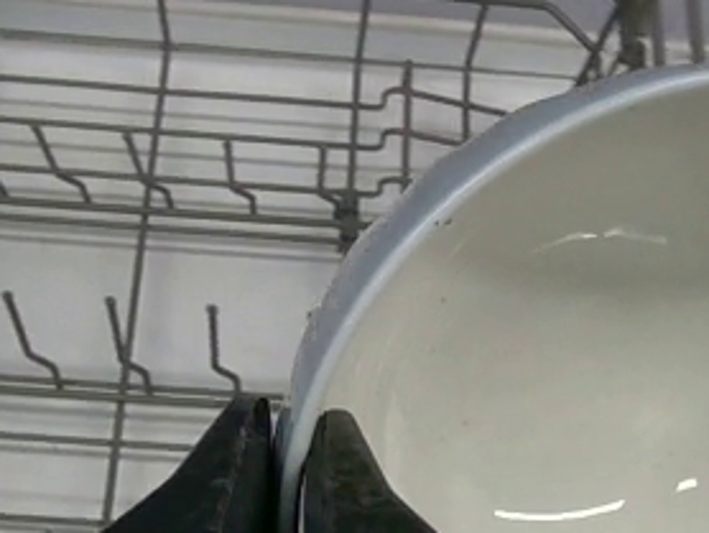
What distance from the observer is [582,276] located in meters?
0.170

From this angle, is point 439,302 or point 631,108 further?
point 439,302

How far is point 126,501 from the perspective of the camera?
0.492m

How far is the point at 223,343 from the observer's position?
0.526m

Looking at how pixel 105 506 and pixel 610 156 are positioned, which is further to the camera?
pixel 105 506

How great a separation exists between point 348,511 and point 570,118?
0.056 meters

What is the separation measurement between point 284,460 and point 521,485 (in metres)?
0.066

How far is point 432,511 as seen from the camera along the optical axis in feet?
0.544

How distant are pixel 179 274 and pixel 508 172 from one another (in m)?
0.417

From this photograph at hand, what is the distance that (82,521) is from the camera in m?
0.484

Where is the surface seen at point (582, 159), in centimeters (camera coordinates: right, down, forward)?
(3.4, -1.6, 14.9)

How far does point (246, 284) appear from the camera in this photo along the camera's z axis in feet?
1.767

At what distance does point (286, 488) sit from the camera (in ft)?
0.391

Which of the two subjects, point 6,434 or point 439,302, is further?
point 6,434

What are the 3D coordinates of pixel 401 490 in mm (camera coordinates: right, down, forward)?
(8, 37, 162)

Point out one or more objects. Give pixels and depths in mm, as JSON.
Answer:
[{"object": "rack", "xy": [154, 118], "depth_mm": 567}]

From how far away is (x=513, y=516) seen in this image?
0.566ft

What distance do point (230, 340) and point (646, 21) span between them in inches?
10.18
